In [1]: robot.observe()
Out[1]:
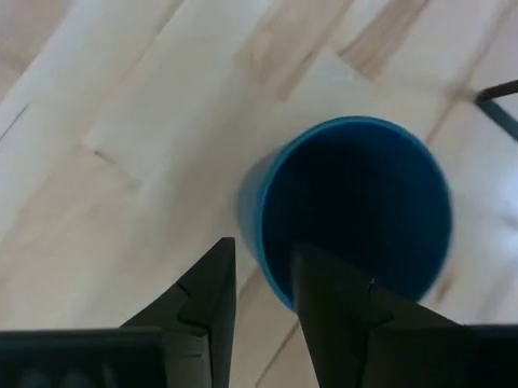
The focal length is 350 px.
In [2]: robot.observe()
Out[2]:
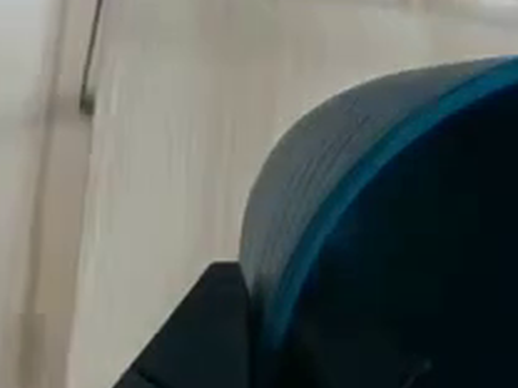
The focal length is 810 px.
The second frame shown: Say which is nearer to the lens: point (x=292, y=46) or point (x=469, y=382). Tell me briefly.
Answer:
Looks like point (x=469, y=382).
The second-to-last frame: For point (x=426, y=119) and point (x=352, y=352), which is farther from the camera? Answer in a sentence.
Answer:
I'd go with point (x=426, y=119).
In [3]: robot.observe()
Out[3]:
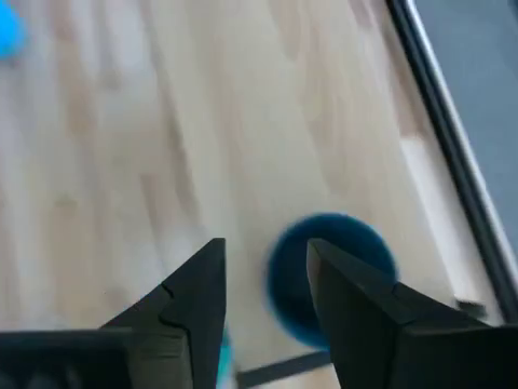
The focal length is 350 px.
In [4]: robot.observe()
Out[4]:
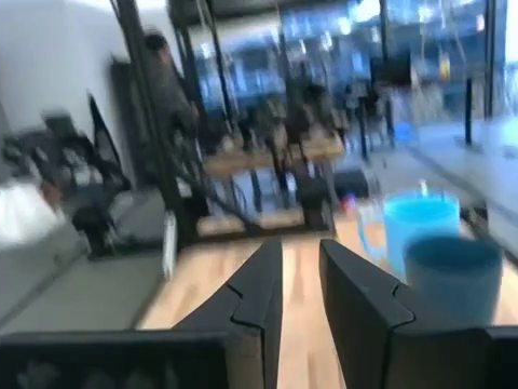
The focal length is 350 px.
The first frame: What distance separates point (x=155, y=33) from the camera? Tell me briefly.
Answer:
20.7 cm.
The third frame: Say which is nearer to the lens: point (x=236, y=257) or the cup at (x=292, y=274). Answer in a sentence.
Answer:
I'd say the cup at (x=292, y=274).
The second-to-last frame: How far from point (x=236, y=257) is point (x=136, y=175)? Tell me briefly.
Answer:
approx 22.9 cm
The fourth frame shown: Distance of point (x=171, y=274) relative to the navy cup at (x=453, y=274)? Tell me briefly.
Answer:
Just about 70.7 cm.
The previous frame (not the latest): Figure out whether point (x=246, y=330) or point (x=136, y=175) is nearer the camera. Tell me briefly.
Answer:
Closer: point (x=246, y=330)
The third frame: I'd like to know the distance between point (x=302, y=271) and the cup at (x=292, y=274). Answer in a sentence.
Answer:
The distance is about 1.0 cm.
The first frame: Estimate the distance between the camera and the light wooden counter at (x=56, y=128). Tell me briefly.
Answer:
About 19.5 cm.
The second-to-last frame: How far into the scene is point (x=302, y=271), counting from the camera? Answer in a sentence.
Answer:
The camera is 22.7 cm from point (x=302, y=271).
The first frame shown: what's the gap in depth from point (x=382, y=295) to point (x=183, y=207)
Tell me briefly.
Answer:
Roughly 14.2 cm farther from the camera.
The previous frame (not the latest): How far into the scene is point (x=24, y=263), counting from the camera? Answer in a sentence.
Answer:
The camera is 43.2 cm from point (x=24, y=263).
